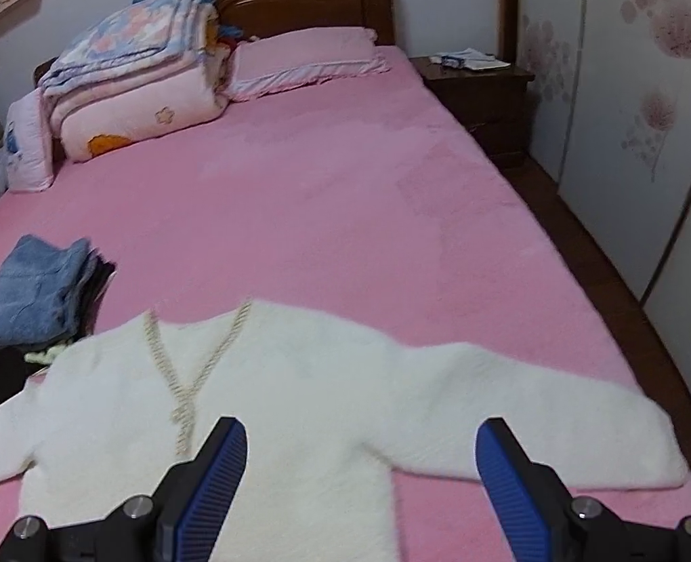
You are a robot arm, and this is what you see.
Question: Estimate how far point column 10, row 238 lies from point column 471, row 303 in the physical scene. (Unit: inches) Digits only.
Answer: 52.9

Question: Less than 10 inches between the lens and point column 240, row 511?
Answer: no

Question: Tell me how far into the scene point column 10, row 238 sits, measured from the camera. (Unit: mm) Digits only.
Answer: 1016

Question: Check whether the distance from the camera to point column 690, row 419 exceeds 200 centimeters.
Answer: no

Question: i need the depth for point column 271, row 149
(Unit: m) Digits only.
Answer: 1.076

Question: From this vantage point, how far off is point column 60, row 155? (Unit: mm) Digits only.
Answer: 1331

